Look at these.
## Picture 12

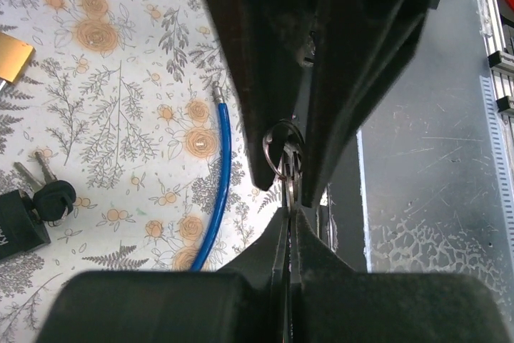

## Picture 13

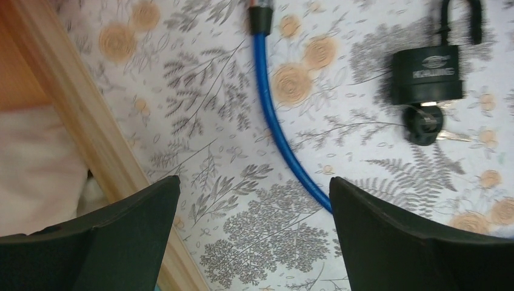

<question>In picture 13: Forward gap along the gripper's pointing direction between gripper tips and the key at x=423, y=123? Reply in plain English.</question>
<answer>Close to 8.6 cm.</answer>
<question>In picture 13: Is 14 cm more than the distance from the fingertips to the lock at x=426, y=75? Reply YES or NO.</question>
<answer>NO</answer>
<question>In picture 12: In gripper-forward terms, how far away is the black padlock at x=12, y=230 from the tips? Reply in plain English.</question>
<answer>Approximately 5.3 cm.</answer>
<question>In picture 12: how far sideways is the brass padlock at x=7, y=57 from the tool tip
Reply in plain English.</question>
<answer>Roughly 28.7 cm left for the brass padlock at x=7, y=57.</answer>
